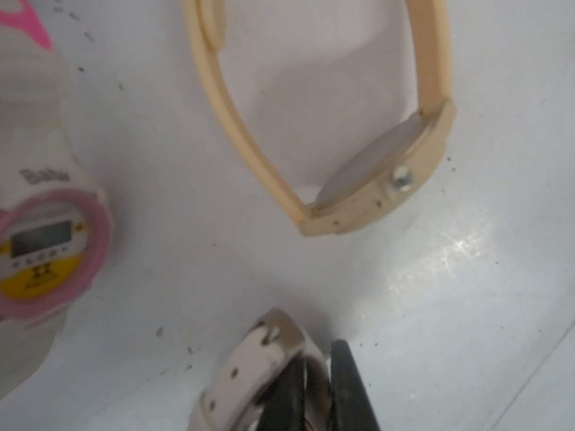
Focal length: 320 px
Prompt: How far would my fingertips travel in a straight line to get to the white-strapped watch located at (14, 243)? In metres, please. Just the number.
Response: 0.08

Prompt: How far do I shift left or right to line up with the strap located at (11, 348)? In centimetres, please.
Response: left by 7

